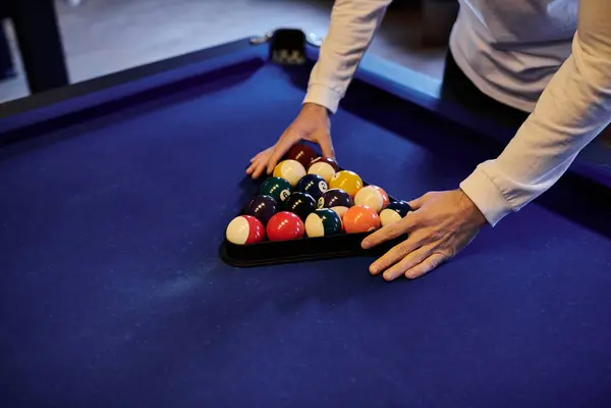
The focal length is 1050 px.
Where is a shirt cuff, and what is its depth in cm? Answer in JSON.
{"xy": [486, 196], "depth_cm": 160.7}
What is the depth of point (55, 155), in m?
1.909
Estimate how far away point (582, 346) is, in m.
1.489
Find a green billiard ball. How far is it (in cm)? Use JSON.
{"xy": [323, 223], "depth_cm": 163.9}
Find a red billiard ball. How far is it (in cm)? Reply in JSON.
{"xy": [285, 226], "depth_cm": 164.3}
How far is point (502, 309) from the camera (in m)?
1.548
